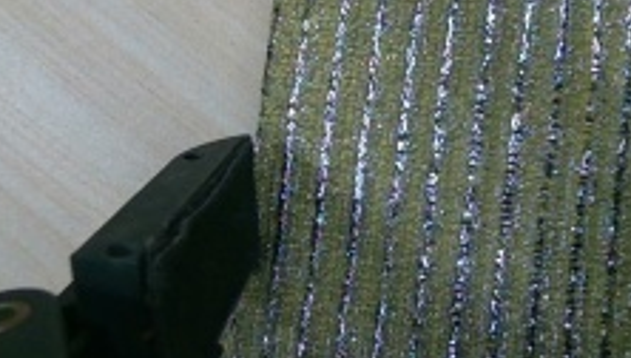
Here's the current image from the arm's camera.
the surface at (521,279) z distance from camera ... 92 millimeters
the sponge at (515,80) depth value ... 102 millimeters
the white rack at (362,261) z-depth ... no white rack in view
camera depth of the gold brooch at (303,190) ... gold brooch not visible
